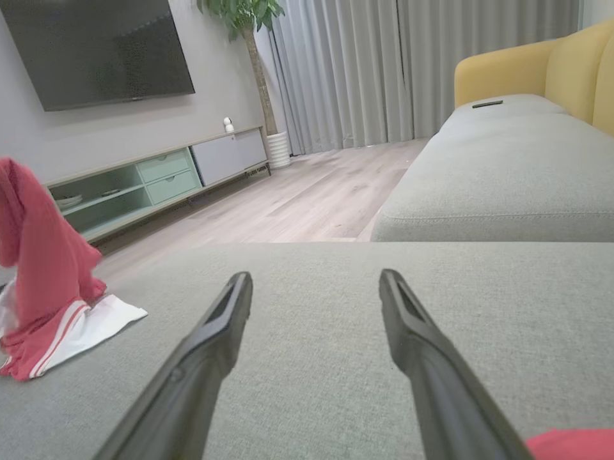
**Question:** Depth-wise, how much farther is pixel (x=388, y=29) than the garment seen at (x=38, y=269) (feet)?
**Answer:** 10.0 ft

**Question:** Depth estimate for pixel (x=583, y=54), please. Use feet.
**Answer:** 4.4 ft

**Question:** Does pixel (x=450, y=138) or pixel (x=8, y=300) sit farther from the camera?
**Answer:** pixel (x=450, y=138)

